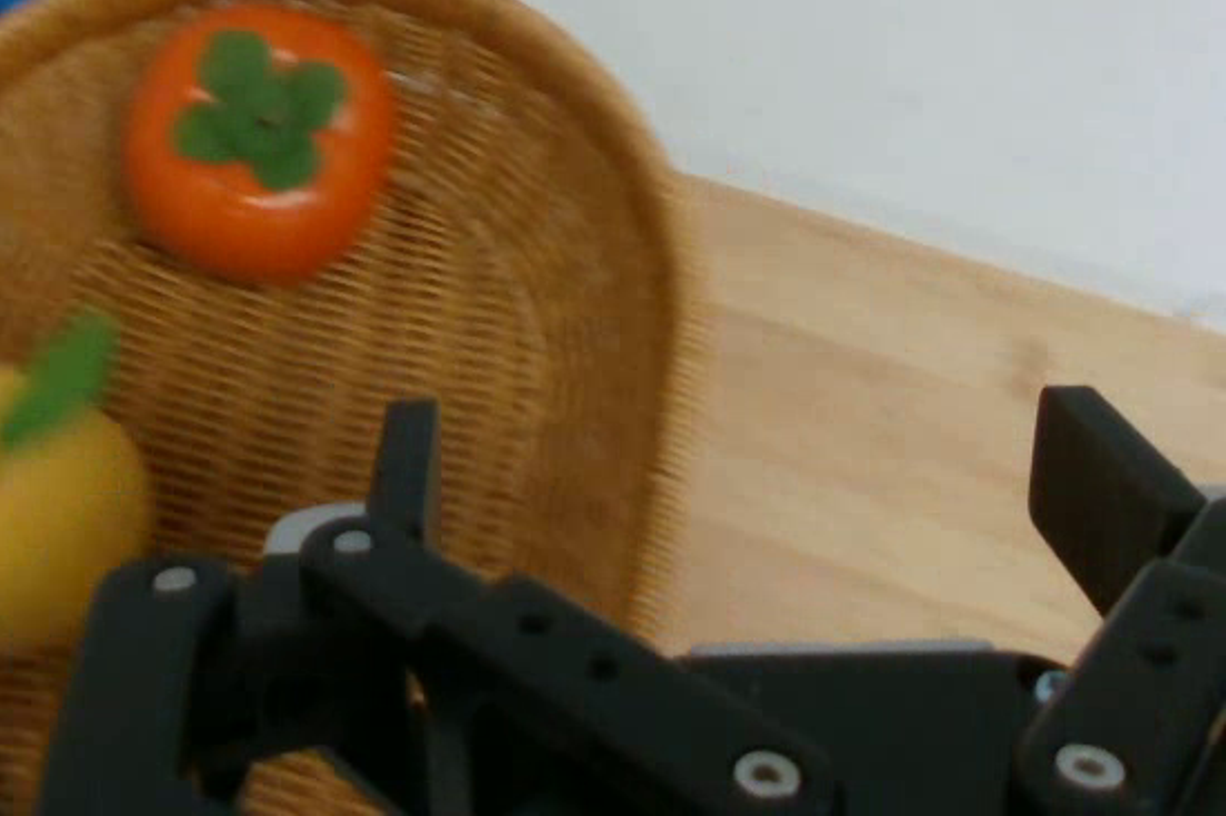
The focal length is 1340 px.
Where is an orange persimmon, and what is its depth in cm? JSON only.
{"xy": [257, 159], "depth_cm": 40.7}
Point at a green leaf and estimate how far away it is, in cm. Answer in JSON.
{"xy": [70, 371], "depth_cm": 38.7}
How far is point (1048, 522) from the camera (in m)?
0.183
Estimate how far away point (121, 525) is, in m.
0.395
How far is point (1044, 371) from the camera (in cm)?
45.3
